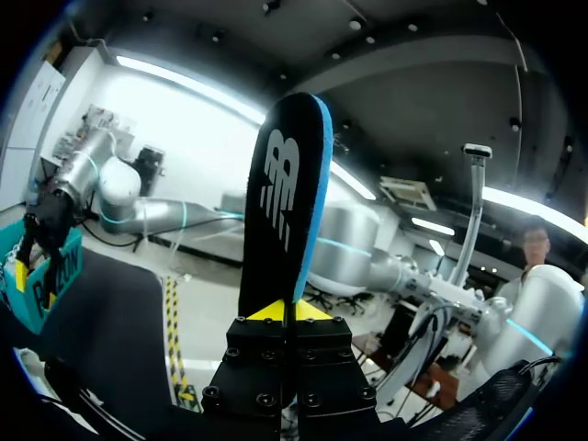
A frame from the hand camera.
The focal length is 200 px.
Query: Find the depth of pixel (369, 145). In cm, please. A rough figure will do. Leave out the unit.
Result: 350
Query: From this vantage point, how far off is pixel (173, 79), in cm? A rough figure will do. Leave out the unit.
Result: 181
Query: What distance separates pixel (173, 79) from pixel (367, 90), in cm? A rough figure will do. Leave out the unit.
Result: 285
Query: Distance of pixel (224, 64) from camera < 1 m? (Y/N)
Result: N
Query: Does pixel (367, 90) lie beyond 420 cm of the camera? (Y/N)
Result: N
